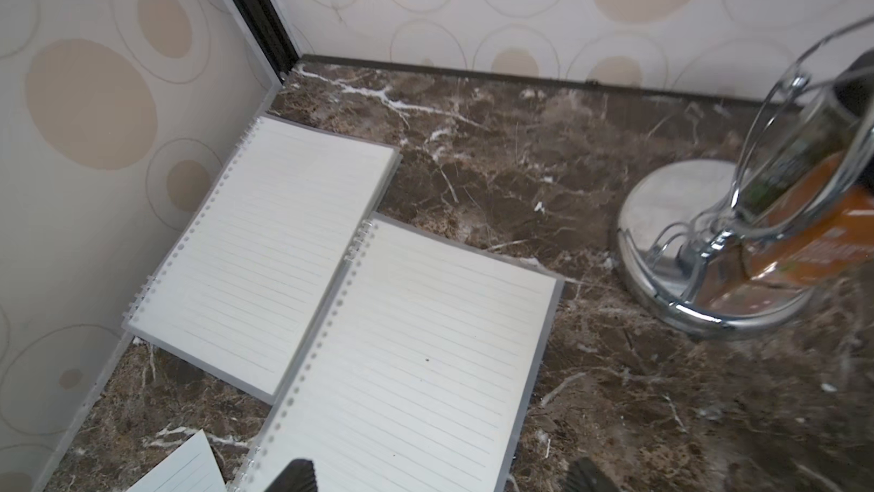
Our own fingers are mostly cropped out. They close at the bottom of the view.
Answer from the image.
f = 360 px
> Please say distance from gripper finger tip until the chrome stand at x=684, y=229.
Approx. 28.6 centimeters.
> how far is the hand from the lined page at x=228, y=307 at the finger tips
Approx. 31.3 centimeters.
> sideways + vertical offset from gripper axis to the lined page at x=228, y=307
19.6 centimeters to the left, then 9.0 centimeters down.
